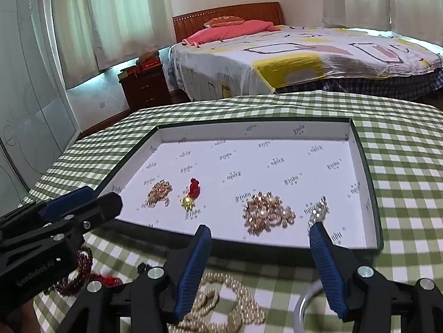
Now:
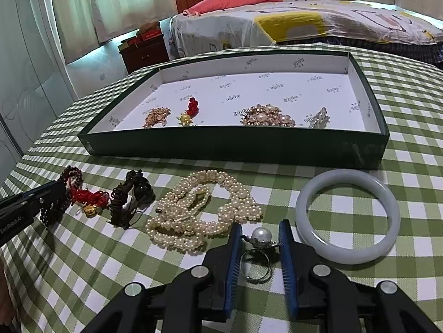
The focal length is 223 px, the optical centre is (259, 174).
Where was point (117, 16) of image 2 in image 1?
[117, 43]
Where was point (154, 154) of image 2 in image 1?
[161, 240]
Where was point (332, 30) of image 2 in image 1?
[331, 72]
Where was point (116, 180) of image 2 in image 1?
[126, 264]
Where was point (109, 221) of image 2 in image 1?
hidden
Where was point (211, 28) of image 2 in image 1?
[210, 67]
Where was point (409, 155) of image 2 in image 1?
[402, 245]
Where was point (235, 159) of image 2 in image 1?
[238, 259]
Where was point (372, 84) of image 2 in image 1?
[372, 153]
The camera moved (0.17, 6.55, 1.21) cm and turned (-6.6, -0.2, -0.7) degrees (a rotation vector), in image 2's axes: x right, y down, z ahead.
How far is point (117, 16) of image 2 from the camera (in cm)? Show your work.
Same point in image 1: (117, 43)
Lens distortion: too large to triangulate
Estimated depth ≈ 148.7 cm
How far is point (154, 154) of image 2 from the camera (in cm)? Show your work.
Same point in image 1: (161, 240)
Lens distortion: too large to triangulate
Estimated depth ≈ 19.9 cm
